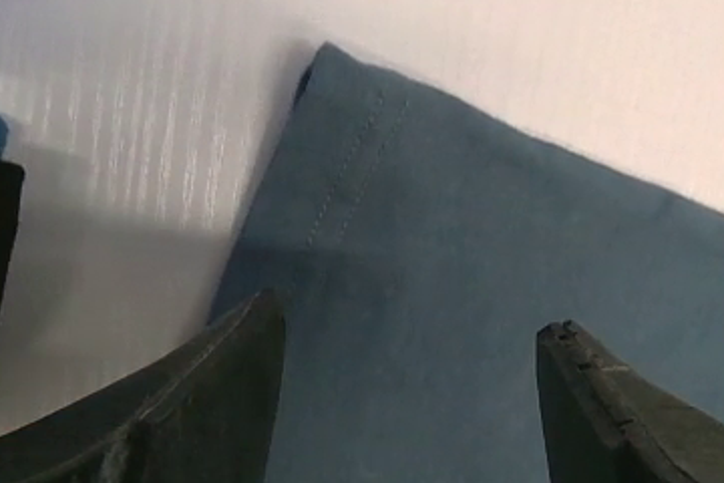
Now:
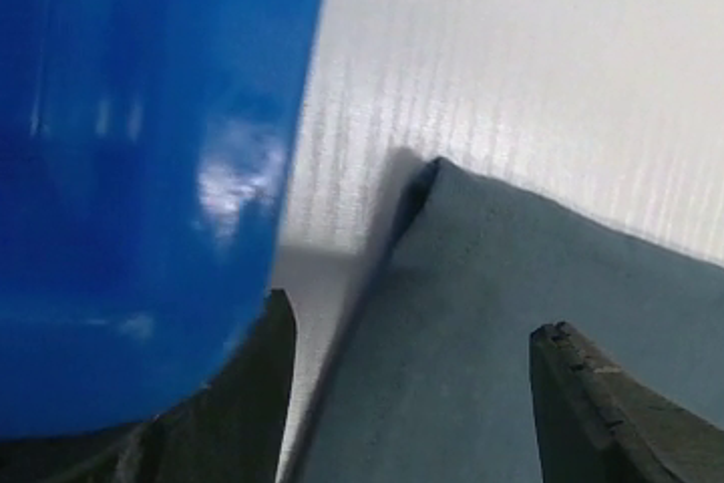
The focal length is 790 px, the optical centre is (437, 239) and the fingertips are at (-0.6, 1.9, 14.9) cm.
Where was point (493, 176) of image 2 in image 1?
[384, 64]
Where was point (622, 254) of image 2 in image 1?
[539, 158]
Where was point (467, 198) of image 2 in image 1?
[353, 81]
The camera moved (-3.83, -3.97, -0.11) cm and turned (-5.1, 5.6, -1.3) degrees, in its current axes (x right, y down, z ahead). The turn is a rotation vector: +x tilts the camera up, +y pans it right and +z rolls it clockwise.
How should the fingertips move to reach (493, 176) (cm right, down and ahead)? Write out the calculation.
Match in image 1: (384, 64)
Lens distortion: small
With the camera's turn undone = (384, 64) rotated by (5.1, -5.6, 1.3) degrees = (308, -16)
Parallax in y = -16 - 176 = -192 px
Pixels from centre = -16 - 239 = -255 px
Depth = (focal length * move down - pixels from centre * move ahead) / parallax = (790 * (-3.97) - (-255) * (-0.11)) / (-192) = (-3136.3 - 28.05) / (-192) = -3164.35 / (-192) = 16.5 cm
Right of the camera = (x - centre x) * depth / focal length = (493 - 437) * 16.5 / 790 = 1.2 cm
Down from the camera = (y - centre y) * depth / focal length = (176 - 239) * 16.5 / 790 = -1.3 cm
Offset = (right, down, depth) - fingertips = (1.2, -1.3, 16.5) - (-0.6, 1.9, 14.9) = (1.8, -3.2, 1.6) cm
Between the fingers? no
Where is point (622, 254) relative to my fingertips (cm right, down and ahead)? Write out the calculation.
Match in image 1: (539, 158)
Lens distortion: small
With the camera's turn undone = (539, 158) rotated by (5.1, -5.6, 1.3) degrees = (465, 88)
Parallax in y = 88 - 254 = -166 px
Pixels from centre = 88 - 239 = -151 px
Depth = (focal length * move down - pixels from centre * move ahead) / parallax = (790 * (-3.97) - (-151) * (-0.11)) / (-166) = (-3136.3 - 16.61) / (-166) = -3152.91 / (-166) = 19.0 cm
Right of the camera = (x - centre x) * depth / focal length = (622 - 437) * 19.0 / 790 = 4.4 cm
Down from the camera = (y - centre y) * depth / focal length = (254 - 239) * 19.0 / 790 = 0.4 cm
Offset = (right, down, depth) - fingertips = (4.4, 0.4, 19.0) - (-0.6, 1.9, 14.9) = (5.0, -1.5, 4.1) cm
Between the fingers? no
